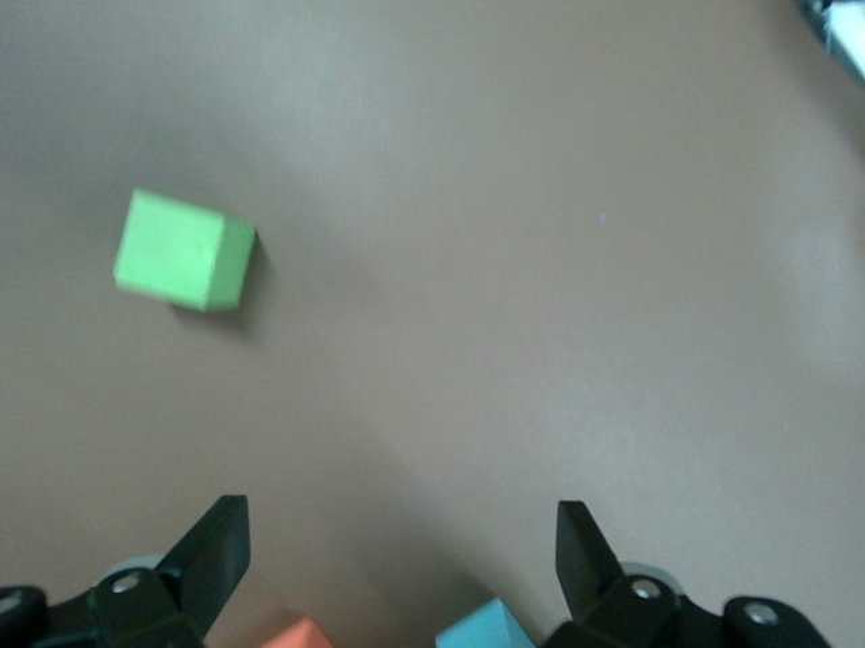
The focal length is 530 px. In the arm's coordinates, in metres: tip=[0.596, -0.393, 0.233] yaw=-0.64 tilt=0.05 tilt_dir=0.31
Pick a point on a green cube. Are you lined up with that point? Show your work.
Green cube: pixel (184, 253)
Going straight down, the gripper lands at: (414, 397)
Gap right in the image ≈ -0.146 m
Gap up in the image ≈ 0.107 m
Image right, in the arm's axes = (cos(yaw), sin(yaw)) = (cos(-0.64), sin(-0.64)) = (0.802, -0.597)
Image up, in the arm's axes = (-sin(yaw), cos(yaw)) = (0.597, 0.802)
Move = gap right * image right + gap up * image up = -0.146 * (0.802, -0.597) + 0.107 * (0.597, 0.802) = (-0.053, 0.173) m
Goal = tip + move = (0.596, -0.393) + (-0.053, 0.173) = (0.543, -0.220) m
Length of the move = sqrt((-0.053)^2 + 0.173^2) = 0.181 m
Lined up (within 0.02 m)? 0.181 >= 0.02, so no
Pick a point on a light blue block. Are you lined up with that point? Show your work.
Light blue block: pixel (491, 627)
Going straight down, the gripper lands at: (414, 397)
Gap right in the image ≈ 0.053 m
Gap up in the image ≈ -0.171 m
Image right, in the arm's axes = (cos(yaw), sin(yaw)) = (cos(-0.64), sin(-0.64)) = (0.802, -0.597)
Image up, in the arm's axes = (-sin(yaw), cos(yaw)) = (0.597, 0.802)
Move = gap right * image right + gap up * image up = 0.053 * (0.802, -0.597) + (-0.171) * (0.597, 0.802) = (-0.060, -0.169) m
Goal = tip + move = (0.596, -0.393) + (-0.060, -0.169) = (0.536, -0.562) m
Length of the move = sqrt((-0.060)^2 + (-0.169)^2) = 0.179 m
Lined up (within 0.02 m)? 0.179 >= 0.02, so no
